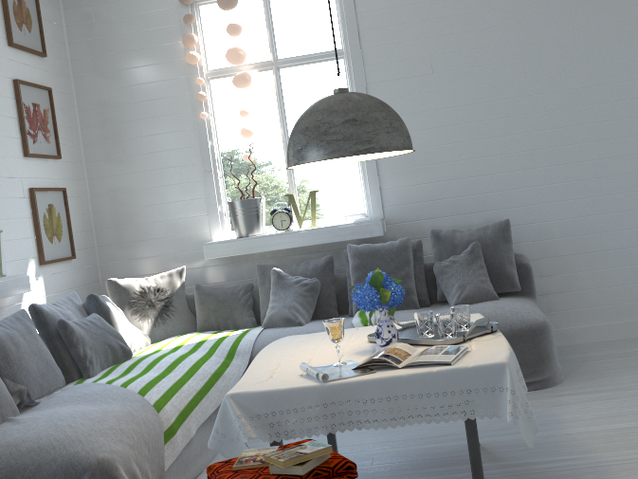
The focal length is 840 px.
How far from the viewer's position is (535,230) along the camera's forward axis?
269 inches

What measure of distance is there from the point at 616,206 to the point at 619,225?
6.1 inches

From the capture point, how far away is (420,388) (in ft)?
10.5

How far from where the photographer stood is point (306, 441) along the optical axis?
3090mm

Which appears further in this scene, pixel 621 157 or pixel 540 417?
pixel 621 157

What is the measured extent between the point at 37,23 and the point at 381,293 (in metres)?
4.37

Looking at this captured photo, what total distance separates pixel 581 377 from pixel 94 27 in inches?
192

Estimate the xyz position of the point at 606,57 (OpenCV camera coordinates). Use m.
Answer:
(2.32, -1.47, 6.66)

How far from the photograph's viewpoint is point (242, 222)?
6919 millimetres

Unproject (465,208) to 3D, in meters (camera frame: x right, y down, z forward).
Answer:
(1.21, -0.26, 6.89)

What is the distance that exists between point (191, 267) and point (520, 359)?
9.92ft

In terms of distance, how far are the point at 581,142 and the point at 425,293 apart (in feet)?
5.90

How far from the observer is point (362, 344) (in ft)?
13.3

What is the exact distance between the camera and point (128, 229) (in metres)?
7.32

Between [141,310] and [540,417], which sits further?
[141,310]

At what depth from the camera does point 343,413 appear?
3251mm

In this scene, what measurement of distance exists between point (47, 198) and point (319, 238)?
7.00ft

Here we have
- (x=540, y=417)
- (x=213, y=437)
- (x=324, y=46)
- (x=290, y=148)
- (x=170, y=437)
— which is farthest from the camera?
(x=324, y=46)

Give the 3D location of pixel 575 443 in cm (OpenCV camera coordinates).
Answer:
(133, 105, 434)

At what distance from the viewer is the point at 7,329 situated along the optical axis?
16.1ft

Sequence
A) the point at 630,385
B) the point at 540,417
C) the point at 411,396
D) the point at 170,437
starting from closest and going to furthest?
1. the point at 411,396
2. the point at 170,437
3. the point at 540,417
4. the point at 630,385

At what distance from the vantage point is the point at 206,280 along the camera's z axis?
725 centimetres

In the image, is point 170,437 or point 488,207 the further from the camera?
point 488,207
